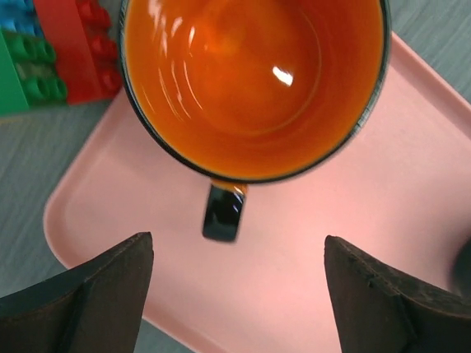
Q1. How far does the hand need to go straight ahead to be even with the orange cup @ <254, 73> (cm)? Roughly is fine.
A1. The remaining forward travel before the fingers are even with the orange cup @ <254, 73> is 10cm.

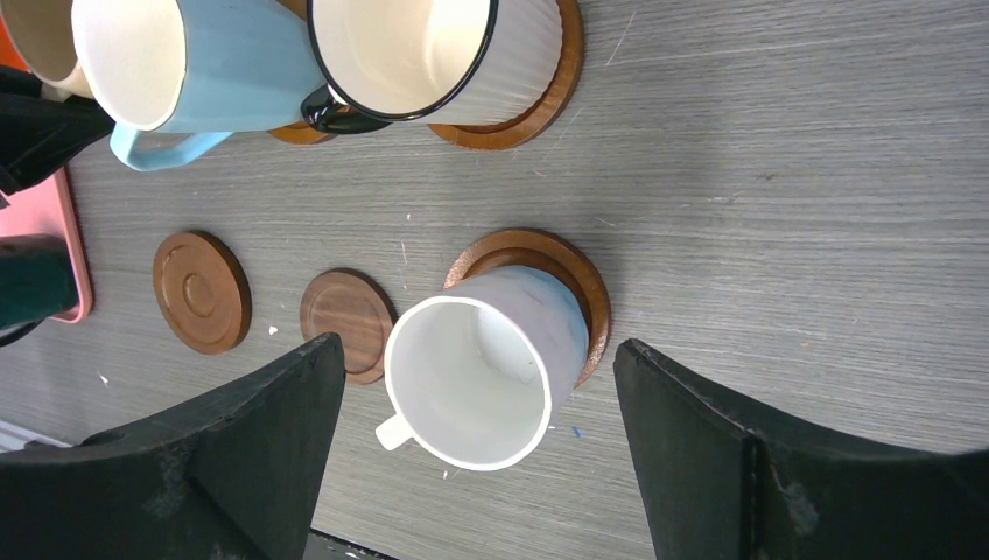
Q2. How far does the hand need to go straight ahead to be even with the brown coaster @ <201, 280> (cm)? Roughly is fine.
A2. The remaining forward travel before the fingers are even with the brown coaster @ <201, 280> is 20cm.

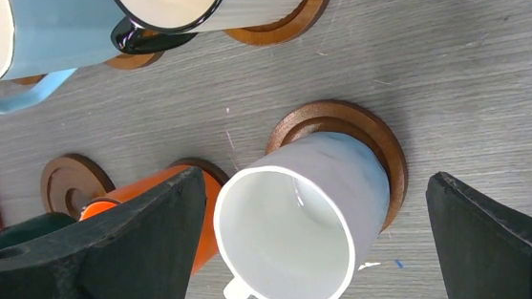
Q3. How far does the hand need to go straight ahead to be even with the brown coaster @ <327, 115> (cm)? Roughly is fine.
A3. The remaining forward travel before the fingers are even with the brown coaster @ <327, 115> is 11cm.

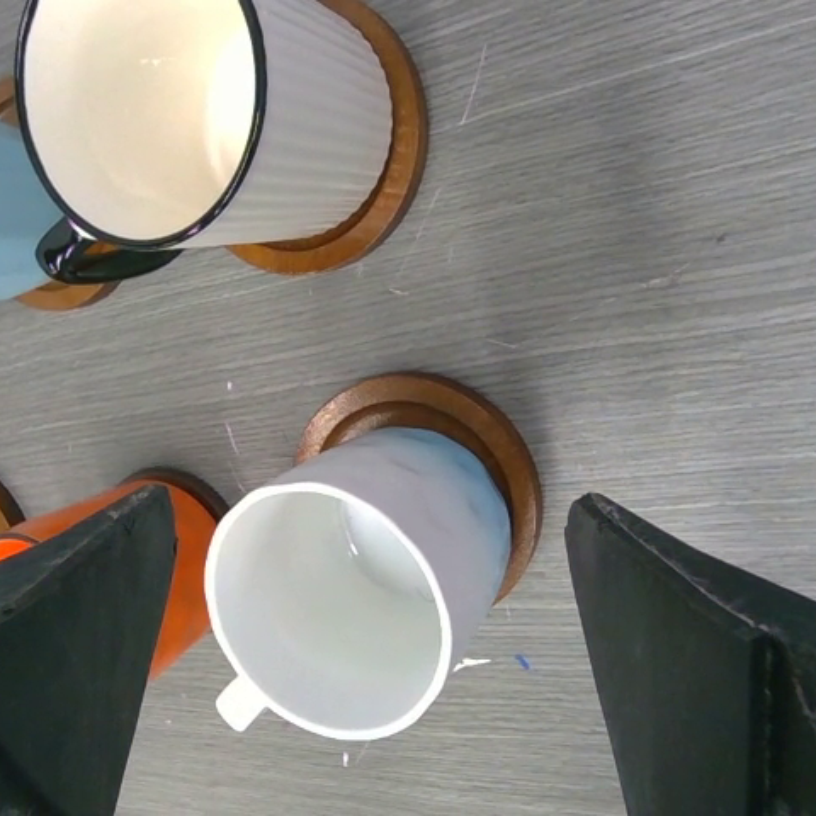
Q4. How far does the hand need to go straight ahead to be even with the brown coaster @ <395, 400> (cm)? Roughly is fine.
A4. The remaining forward travel before the fingers are even with the brown coaster @ <395, 400> is 12cm.

